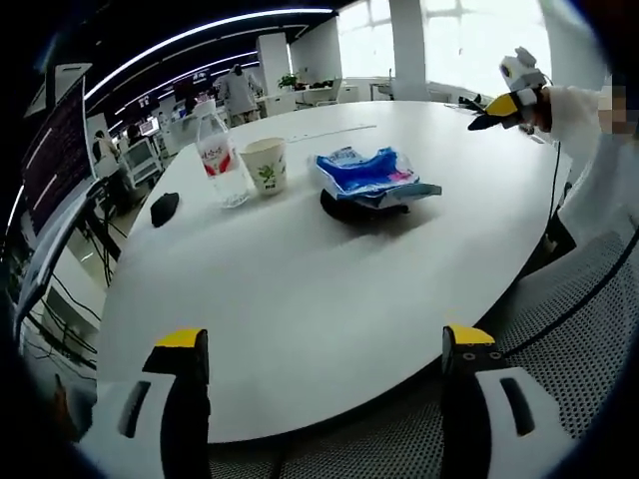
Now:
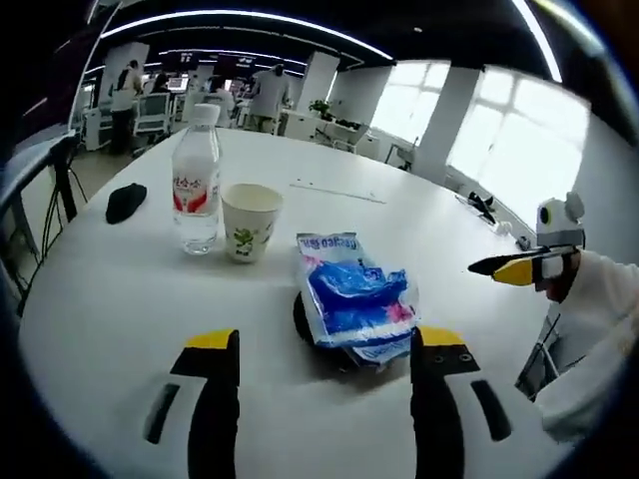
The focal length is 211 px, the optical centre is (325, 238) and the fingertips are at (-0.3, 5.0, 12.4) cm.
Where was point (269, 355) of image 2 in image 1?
[311, 237]
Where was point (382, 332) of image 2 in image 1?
[388, 185]
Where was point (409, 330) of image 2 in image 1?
[412, 182]
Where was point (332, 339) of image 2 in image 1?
[348, 193]
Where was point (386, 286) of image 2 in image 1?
[379, 158]
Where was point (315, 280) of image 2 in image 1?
[320, 163]
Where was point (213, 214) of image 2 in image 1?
[238, 168]
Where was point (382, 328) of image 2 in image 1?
[388, 184]
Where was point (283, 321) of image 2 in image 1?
[316, 214]
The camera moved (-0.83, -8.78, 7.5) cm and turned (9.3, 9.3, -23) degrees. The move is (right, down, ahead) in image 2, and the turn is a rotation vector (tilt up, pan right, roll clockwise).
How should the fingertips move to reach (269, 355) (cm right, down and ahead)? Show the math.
Match in image 1: (311, 237)
Lens distortion: too large to triangulate
Estimated depth ≈ 16.9 cm
Right of the camera ≈ -5.3 cm
Down from the camera ≈ 10.9 cm
Offset = (right, down, depth) - fingertips = (-5.3, 10.9, 16.9) - (-0.3, 5.0, 12.4) = (-5.0, 5.9, 4.5) cm
Would the fingertips close on that exact spot? no
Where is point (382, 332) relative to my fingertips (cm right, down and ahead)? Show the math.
Match in image 1: (388, 185)
Lens distortion: too large to triangulate
Estimated depth ≈ 18.4 cm
Right of the camera ≈ 5.5 cm
Down from the camera ≈ 9.1 cm
Offset = (right, down, depth) - fingertips = (5.5, 9.1, 18.4) - (-0.3, 5.0, 12.4) = (5.8, 4.1, 6.0) cm
Would the fingertips close on that exact spot? no
